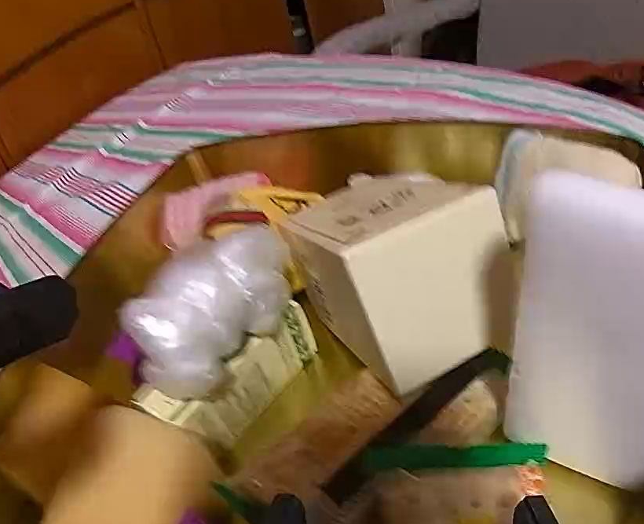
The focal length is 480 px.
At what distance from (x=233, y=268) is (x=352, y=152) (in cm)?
13.7

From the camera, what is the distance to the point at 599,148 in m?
0.193

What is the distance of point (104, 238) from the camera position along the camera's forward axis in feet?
0.834

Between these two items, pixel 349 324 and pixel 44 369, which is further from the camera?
pixel 44 369

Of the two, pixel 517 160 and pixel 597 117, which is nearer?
pixel 517 160

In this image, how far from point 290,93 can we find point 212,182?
260 millimetres

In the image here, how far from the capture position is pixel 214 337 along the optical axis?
0.161 m

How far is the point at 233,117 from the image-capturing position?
49.9cm

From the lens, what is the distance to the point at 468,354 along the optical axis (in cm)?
15.5

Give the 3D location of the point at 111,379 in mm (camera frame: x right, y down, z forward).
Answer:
(-116, 56, 240)

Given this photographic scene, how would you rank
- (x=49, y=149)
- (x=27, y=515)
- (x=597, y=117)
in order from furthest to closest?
(x=49, y=149), (x=597, y=117), (x=27, y=515)

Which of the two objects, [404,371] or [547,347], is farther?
[404,371]

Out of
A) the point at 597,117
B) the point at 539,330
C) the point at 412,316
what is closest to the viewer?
the point at 539,330

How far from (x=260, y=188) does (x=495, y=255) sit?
0.142m

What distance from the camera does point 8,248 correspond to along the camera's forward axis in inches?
17.59

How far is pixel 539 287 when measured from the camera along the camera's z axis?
112mm

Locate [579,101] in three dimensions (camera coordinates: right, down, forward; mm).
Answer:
(209, -150, 360)

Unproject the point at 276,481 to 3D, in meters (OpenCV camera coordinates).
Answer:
(-0.016, 0.068, 0.142)

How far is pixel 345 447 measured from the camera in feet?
0.474

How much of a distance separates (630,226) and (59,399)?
0.214 metres

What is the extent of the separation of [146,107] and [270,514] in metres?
0.687

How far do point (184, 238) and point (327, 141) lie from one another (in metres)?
0.098

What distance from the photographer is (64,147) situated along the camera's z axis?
0.685 m
